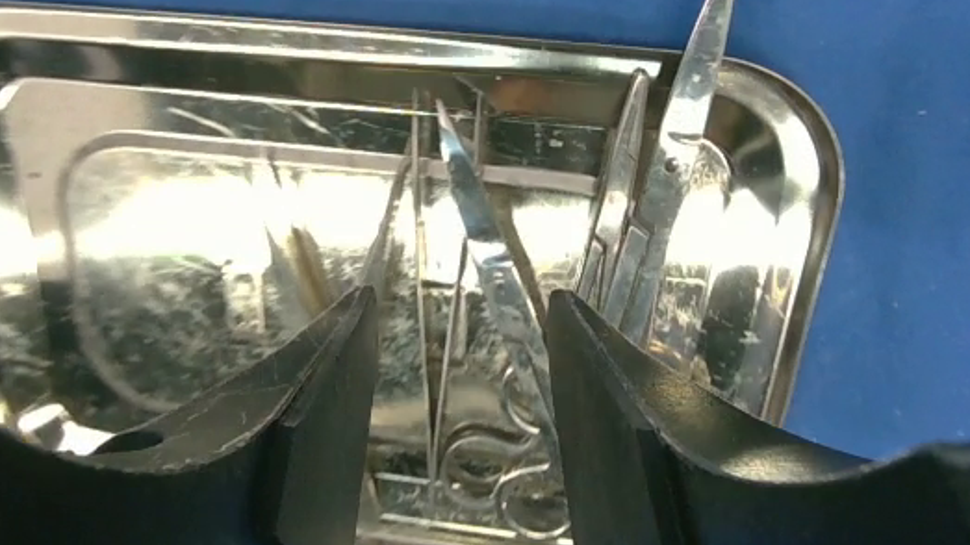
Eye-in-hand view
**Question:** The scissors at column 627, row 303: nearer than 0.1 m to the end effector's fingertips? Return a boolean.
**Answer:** true

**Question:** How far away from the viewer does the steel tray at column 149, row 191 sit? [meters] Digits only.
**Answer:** 0.204

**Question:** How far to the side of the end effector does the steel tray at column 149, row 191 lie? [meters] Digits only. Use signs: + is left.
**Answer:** +0.088

